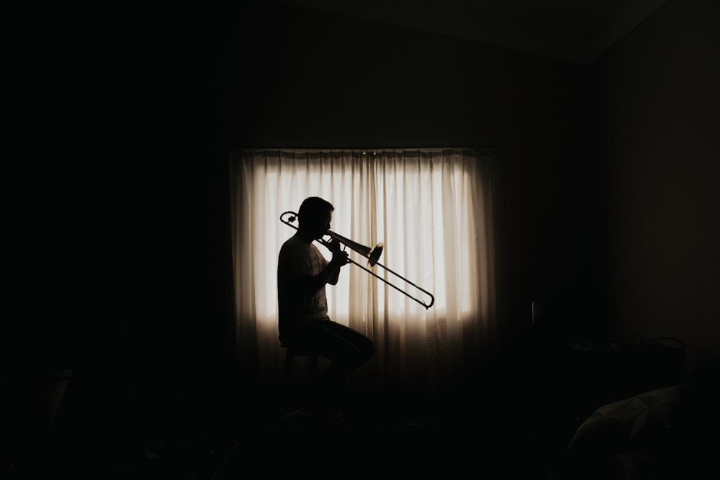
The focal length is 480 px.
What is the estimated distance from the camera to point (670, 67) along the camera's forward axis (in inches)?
115

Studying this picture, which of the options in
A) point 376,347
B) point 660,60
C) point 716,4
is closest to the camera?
point 716,4

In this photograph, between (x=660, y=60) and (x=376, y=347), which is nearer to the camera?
(x=660, y=60)

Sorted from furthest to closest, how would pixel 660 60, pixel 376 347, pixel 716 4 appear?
pixel 376 347 > pixel 660 60 > pixel 716 4

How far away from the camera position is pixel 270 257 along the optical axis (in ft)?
12.1

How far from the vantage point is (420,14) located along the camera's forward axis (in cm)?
387

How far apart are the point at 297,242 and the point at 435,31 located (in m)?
2.20

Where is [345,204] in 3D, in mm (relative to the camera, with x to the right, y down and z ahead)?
(-110, -282, 3750)

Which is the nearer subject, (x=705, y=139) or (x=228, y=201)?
(x=705, y=139)

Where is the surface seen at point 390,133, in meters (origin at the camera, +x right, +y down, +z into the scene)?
(0.24, -0.85, 3.83)

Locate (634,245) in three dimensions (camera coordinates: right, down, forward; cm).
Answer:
(193, 4, 336)

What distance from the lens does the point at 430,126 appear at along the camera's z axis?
3846 millimetres

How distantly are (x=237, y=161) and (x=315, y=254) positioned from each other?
120 centimetres

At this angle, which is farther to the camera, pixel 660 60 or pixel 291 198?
pixel 291 198

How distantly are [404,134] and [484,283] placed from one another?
1.34 meters

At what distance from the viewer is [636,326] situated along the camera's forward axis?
3.38 m

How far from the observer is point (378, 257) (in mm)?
3189

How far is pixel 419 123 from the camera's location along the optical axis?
3.84 metres

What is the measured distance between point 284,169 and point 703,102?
273 centimetres

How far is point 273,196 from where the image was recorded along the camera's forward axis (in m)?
3.73

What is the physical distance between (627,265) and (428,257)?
4.67ft

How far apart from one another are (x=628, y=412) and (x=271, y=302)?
8.26ft

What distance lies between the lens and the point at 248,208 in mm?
3713
